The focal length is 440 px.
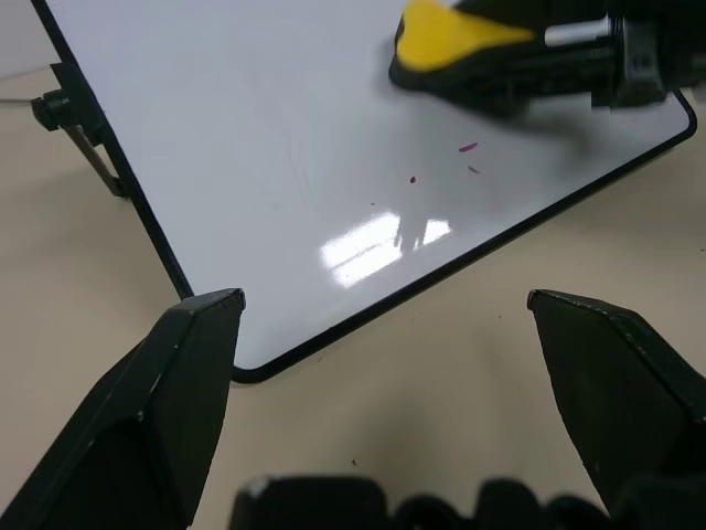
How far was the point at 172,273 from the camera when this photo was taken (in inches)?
6.15

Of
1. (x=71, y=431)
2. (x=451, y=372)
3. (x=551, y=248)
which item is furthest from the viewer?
(x=551, y=248)

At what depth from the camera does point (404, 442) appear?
0.143 metres

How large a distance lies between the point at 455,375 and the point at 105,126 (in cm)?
16.0

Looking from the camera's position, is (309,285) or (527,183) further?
(527,183)

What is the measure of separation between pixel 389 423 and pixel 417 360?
0.026m

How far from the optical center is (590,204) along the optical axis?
8.12 inches

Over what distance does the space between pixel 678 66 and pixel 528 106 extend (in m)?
0.063

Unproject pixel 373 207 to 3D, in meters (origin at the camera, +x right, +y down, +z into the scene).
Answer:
(0.008, -0.024, 0.180)

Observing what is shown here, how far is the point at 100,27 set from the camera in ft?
0.574

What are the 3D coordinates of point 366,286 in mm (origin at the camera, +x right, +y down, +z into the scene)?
(5, 8, 170)

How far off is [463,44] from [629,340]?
16.1cm

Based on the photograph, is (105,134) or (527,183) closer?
(105,134)

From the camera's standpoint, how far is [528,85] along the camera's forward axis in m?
0.175

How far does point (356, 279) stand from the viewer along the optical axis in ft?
0.557

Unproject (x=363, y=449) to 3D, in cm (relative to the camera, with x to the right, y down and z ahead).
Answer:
(0.3, 6.0, 14.1)

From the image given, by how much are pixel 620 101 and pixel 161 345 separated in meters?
0.186

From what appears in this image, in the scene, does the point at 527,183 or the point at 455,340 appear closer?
the point at 455,340

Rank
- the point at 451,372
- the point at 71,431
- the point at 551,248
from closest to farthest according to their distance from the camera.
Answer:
1. the point at 71,431
2. the point at 451,372
3. the point at 551,248

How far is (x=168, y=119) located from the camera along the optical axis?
17.1 cm

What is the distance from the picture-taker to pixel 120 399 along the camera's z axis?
60 mm

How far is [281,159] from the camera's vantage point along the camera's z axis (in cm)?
17.7

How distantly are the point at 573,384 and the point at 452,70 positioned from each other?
0.471 ft
